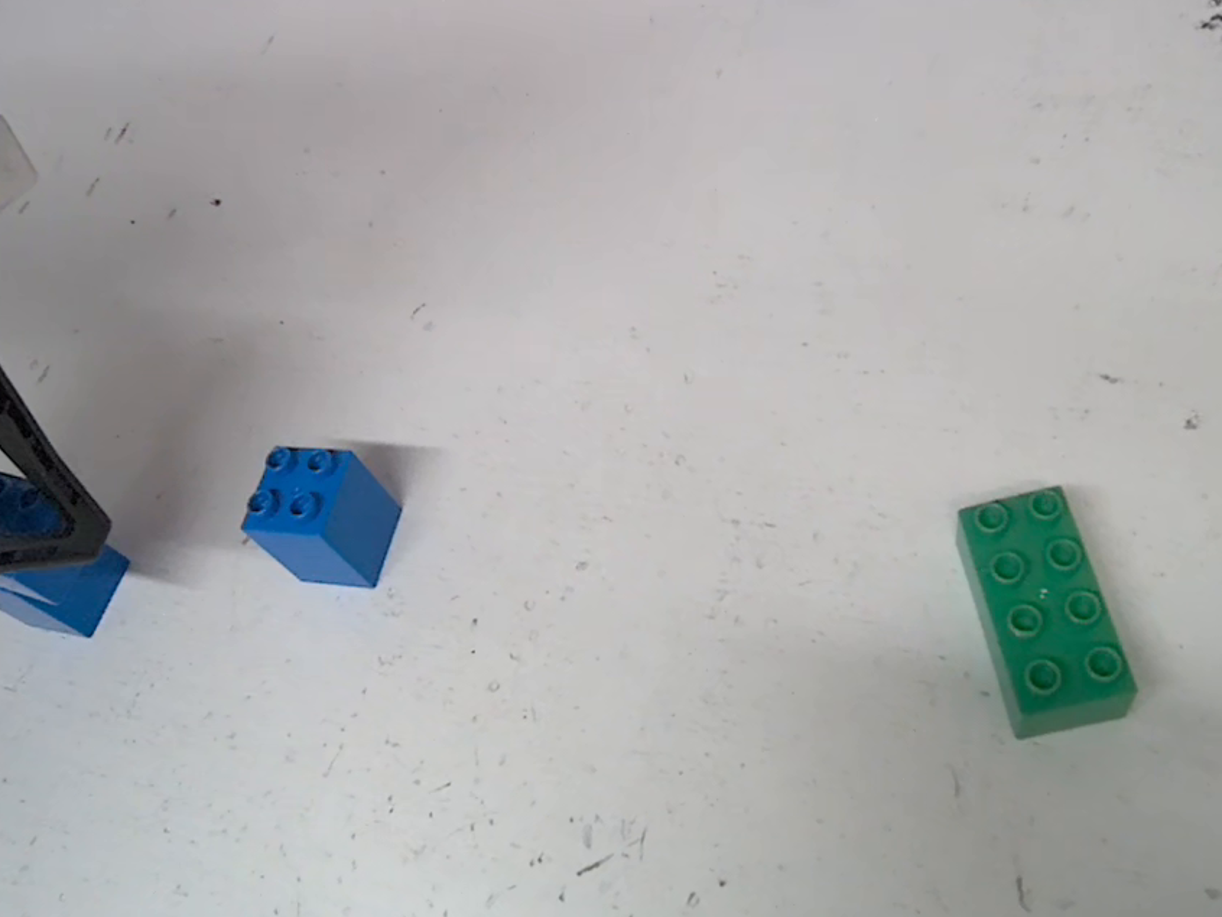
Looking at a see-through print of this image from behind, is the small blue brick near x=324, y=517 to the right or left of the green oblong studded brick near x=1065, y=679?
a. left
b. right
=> b
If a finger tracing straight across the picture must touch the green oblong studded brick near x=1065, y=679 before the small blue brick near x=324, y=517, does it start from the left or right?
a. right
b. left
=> a
